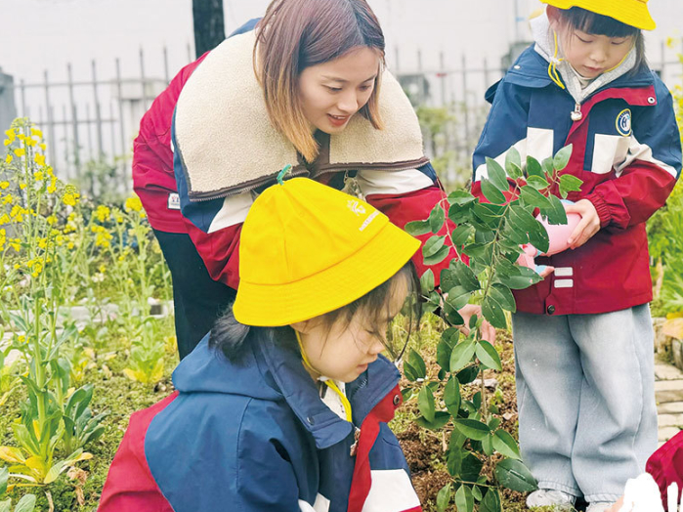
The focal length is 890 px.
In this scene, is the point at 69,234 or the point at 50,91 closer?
the point at 69,234

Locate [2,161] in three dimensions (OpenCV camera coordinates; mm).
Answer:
(-1201, -343, 3347)

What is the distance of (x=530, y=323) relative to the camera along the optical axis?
2.38 meters

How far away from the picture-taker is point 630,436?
228cm

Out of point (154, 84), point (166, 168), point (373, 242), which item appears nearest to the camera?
point (373, 242)

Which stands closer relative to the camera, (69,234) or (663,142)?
(663,142)

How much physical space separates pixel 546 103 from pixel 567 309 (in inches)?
21.0

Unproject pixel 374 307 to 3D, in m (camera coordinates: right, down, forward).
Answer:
(0.06, 0.09, 1.57)

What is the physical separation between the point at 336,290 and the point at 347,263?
0.05 m

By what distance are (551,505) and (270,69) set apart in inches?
51.9

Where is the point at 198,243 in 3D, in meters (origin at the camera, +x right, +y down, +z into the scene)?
(-0.35, -0.03, 2.25)

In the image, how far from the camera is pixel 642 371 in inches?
93.0

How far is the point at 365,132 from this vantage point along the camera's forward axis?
2250 mm

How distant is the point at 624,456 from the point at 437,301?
0.80m

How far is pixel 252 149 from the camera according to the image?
2142 millimetres

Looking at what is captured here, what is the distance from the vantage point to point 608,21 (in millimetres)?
2075

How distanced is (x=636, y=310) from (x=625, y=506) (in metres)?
0.57

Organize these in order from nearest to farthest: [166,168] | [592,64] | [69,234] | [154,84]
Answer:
1. [592,64]
2. [166,168]
3. [69,234]
4. [154,84]

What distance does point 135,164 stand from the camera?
2.62 metres

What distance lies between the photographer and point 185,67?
8.47 feet

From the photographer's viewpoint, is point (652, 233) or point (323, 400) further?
point (652, 233)

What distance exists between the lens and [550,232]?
2.11m

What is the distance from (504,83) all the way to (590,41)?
0.97 ft
